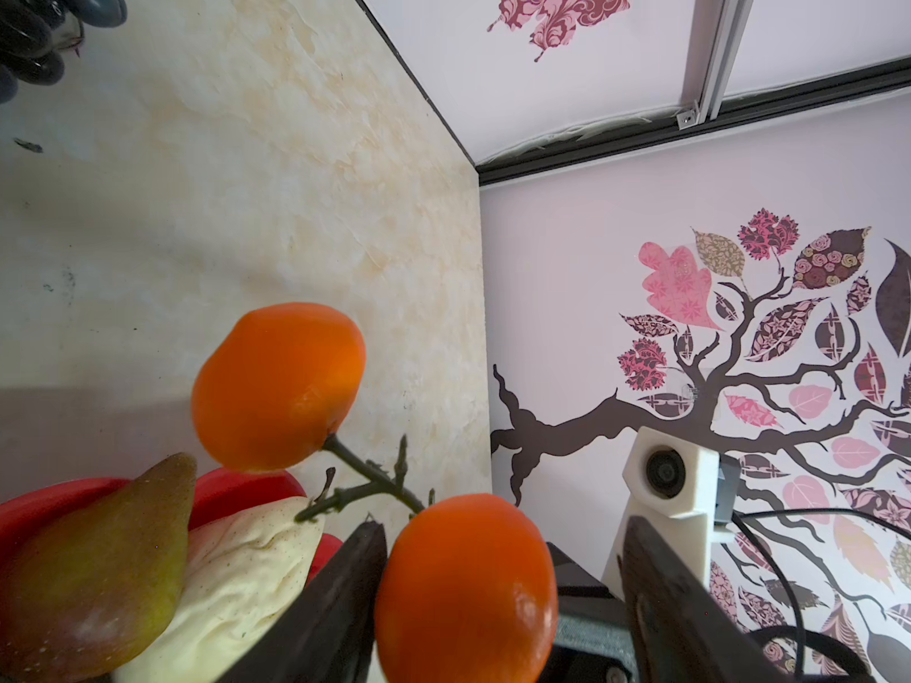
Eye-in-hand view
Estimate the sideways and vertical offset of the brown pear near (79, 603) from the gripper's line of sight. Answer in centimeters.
Left by 13.1 centimeters and down by 3.8 centimeters

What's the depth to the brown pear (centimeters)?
11.9 centimeters

